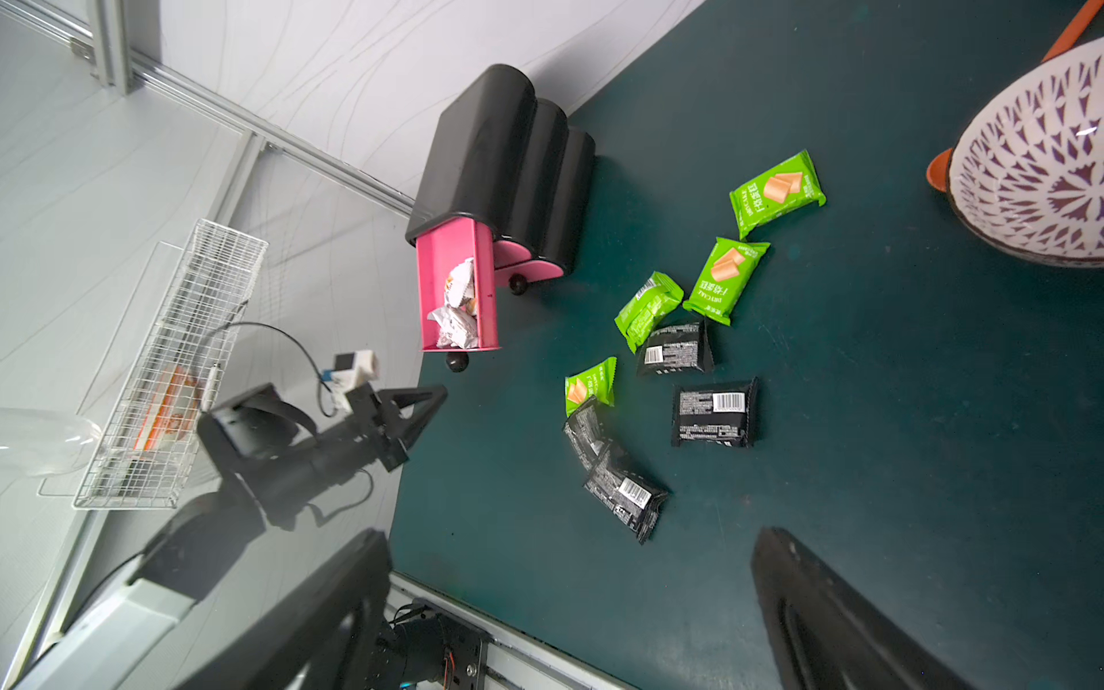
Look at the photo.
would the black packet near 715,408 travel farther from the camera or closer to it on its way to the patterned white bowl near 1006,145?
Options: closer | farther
closer
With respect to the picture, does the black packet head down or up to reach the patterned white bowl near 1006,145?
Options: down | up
up
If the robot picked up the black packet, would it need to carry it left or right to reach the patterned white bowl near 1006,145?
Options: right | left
right
